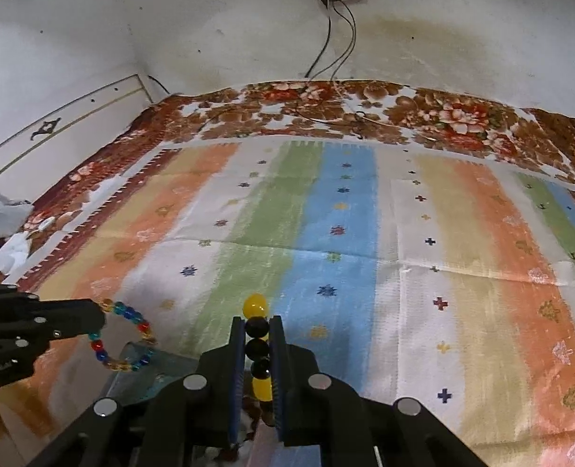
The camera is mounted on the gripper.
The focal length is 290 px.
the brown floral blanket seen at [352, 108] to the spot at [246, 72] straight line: 52 centimeters
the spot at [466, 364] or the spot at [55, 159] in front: The spot at [466, 364]
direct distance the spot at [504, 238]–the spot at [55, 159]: 131 centimeters
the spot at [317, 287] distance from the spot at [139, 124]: 110 centimeters
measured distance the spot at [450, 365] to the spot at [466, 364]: 2 centimeters
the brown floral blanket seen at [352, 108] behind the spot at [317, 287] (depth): 56 centimeters
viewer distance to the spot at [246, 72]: 112 centimeters
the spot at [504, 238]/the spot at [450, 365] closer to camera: The spot at [450, 365]
